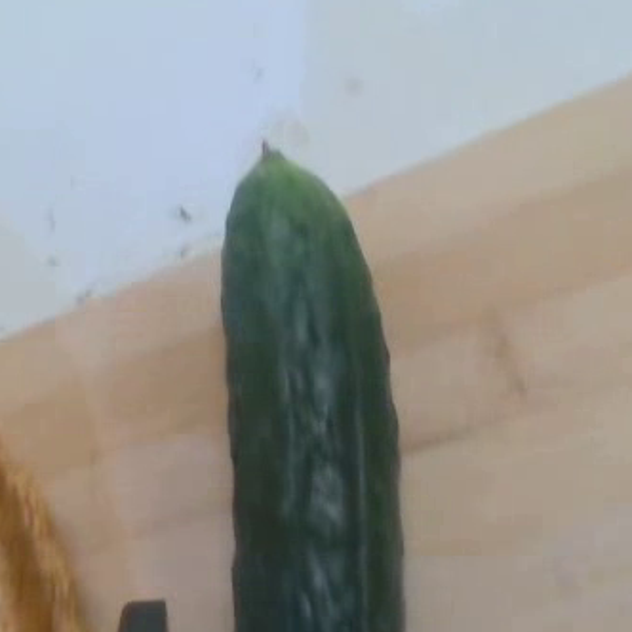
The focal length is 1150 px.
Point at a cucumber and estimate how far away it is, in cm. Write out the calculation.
Position in the image: (311, 511)
Edges: (232, 487), (398, 482)
Apparent size = sqrt((398 - 232)^2 + (487 - 482)^2) = 166 px
Physical size: about 3.8 cm
Depth = focal length * physical size / apparent size = 1150 * 3.8 / 166 = 26.3 cm
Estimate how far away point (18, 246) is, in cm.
37.3
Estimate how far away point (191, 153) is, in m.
0.35
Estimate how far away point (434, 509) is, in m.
0.29
